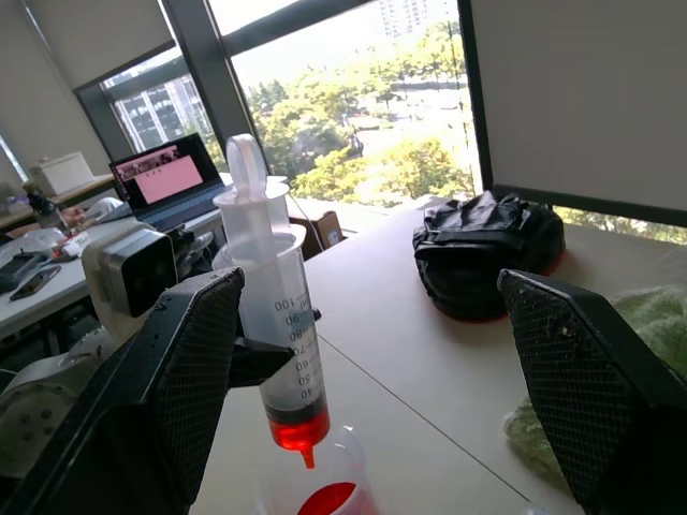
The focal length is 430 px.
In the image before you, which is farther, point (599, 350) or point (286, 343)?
point (286, 343)

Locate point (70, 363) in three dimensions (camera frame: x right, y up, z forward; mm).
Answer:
(-153, -61, 247)

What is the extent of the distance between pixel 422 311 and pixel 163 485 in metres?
0.534

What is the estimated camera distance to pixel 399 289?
64.4 centimetres

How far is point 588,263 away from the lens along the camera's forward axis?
0.550 metres

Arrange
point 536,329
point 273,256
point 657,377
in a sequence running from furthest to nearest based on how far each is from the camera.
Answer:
1. point 273,256
2. point 536,329
3. point 657,377

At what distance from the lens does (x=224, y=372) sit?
0.281 ft

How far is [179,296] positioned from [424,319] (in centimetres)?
50.7

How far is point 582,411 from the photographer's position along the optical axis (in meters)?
0.070

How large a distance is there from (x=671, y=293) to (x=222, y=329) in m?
0.423

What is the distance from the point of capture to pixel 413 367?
0.486 m

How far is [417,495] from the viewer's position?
13.82 inches

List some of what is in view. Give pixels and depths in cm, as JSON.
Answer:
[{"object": "little red liquid", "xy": [297, 431], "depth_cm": 24.3}]

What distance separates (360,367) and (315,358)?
29.9cm

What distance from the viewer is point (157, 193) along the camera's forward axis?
1.203 metres

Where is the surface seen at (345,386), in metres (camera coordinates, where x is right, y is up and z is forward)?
(0.012, -0.150, 0.496)

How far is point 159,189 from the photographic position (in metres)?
1.200

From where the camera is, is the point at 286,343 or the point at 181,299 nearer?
the point at 181,299
